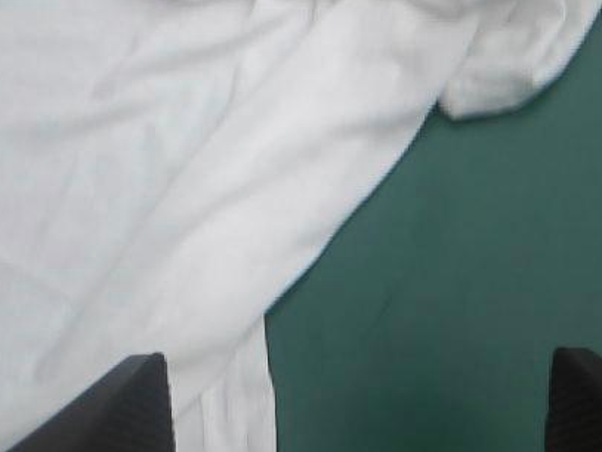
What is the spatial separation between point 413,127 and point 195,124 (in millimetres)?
113

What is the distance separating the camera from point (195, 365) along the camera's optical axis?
0.353 metres

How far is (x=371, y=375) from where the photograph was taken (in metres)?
0.343

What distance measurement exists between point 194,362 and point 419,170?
14.5 centimetres

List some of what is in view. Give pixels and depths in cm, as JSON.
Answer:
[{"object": "T-shirt", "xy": [93, 155], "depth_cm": 39.1}]

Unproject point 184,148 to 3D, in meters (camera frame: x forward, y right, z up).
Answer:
(0.383, -0.060, 0.040)

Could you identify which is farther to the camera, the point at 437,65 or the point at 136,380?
the point at 437,65

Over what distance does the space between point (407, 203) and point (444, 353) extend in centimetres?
7.6

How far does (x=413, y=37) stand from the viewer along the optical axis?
1.256 ft

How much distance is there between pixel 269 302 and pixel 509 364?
0.116 meters

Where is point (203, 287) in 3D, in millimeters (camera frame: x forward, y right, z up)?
(361, -47, -30)

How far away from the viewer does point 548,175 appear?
0.354 metres

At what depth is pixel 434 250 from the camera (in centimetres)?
35.3

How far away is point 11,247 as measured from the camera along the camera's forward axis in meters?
0.385

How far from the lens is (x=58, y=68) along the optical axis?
40.8cm

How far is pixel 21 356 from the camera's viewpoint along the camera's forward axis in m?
0.369

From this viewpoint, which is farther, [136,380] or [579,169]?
[579,169]
